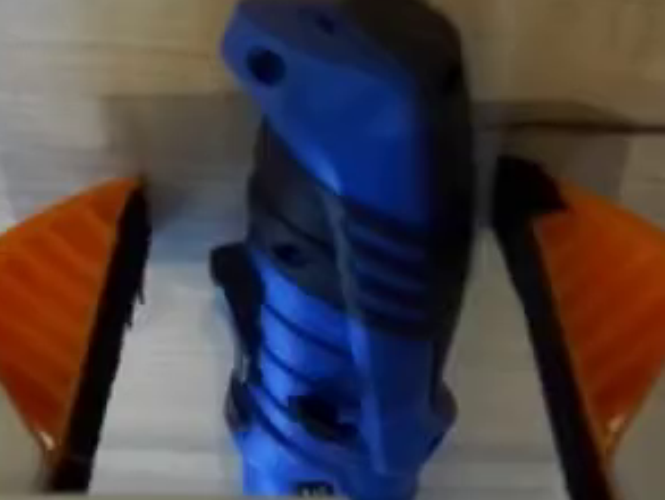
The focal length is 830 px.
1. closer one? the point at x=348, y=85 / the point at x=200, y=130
The point at x=348, y=85
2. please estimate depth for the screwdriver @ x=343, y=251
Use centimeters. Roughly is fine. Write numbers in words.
Seventeen centimetres
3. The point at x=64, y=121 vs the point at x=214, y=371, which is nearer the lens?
The point at x=64, y=121
